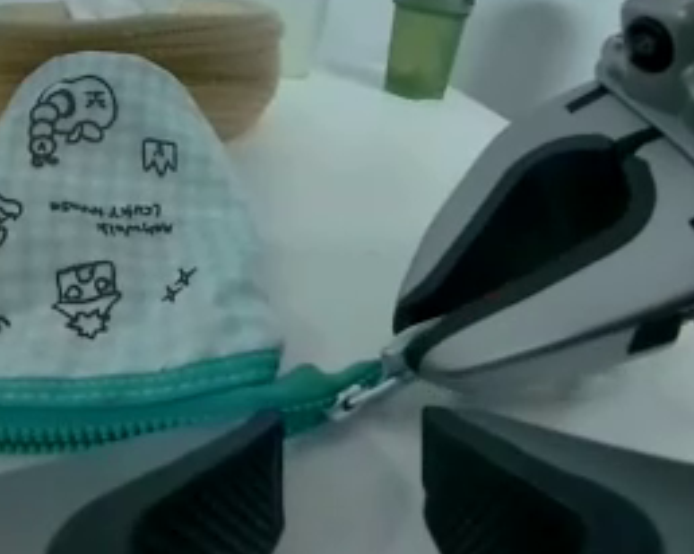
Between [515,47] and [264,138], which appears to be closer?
[264,138]

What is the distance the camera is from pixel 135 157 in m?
0.16

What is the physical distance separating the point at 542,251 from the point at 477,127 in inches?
10.98

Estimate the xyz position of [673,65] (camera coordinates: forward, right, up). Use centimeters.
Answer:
(8.8, 9.5, 5.8)

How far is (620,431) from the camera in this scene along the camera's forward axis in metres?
0.14

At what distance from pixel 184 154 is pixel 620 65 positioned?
18.1 cm

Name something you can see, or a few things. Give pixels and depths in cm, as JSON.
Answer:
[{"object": "zip", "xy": [73, 396], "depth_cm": 10.2}]

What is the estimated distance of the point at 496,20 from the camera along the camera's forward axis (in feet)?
1.97

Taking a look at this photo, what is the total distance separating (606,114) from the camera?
0.12 meters

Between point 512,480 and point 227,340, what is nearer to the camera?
point 512,480

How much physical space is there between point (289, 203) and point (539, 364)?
0.523 ft

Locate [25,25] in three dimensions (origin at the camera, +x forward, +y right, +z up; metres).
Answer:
(0.153, -0.170, 0.125)

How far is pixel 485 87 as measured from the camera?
689 mm

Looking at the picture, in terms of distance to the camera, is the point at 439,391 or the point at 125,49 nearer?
the point at 439,391

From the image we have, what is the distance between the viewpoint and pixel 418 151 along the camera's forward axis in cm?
30.6

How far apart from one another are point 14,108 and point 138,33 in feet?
0.25

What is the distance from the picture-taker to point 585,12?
637 millimetres

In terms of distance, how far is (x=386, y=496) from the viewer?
114 mm
